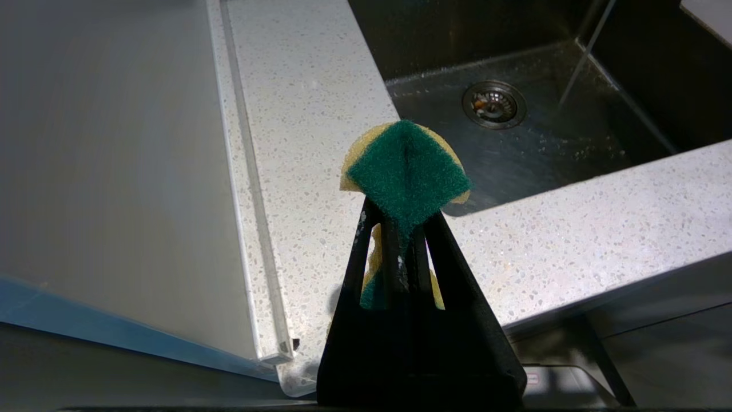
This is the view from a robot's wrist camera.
At what distance from the camera does the round metal drain strainer appear?
Answer: 69.8 centimetres
How wide does the round metal drain strainer measure?
Answer: 11.9 centimetres
